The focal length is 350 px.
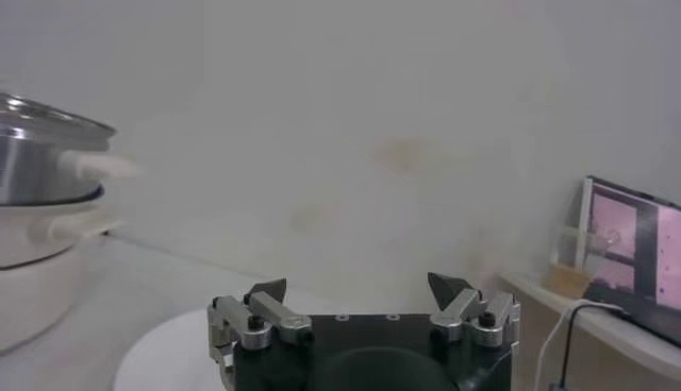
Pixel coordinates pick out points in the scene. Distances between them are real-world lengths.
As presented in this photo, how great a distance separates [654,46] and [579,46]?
165mm

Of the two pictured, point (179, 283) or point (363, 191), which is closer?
point (179, 283)

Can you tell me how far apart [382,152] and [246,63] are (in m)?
0.309

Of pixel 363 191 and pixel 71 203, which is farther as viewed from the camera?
pixel 363 191

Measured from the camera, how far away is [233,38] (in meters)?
0.655

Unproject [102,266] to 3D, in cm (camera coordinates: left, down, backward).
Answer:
(38.2, 10.5, -55.2)

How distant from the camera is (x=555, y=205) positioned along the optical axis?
74.1cm

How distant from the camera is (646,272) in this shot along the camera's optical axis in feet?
2.342

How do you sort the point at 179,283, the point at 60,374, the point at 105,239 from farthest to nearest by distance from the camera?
the point at 105,239
the point at 179,283
the point at 60,374

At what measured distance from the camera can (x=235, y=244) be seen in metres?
0.698

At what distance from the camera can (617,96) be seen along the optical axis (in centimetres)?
72.5

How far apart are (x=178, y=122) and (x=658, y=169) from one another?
993 mm

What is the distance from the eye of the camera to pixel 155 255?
0.650m

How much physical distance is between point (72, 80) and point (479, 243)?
847mm

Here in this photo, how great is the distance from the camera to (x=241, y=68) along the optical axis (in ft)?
2.168

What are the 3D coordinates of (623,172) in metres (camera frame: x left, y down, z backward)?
(-0.593, -0.057, -0.744)

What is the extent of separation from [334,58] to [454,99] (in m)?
0.248

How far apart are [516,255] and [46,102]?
966mm

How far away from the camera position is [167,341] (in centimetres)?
38.6

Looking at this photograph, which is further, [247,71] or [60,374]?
[247,71]

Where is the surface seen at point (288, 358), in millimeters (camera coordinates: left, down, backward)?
(22, 62, -138)

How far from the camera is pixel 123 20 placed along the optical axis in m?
0.641

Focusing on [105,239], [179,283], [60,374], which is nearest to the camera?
[60,374]
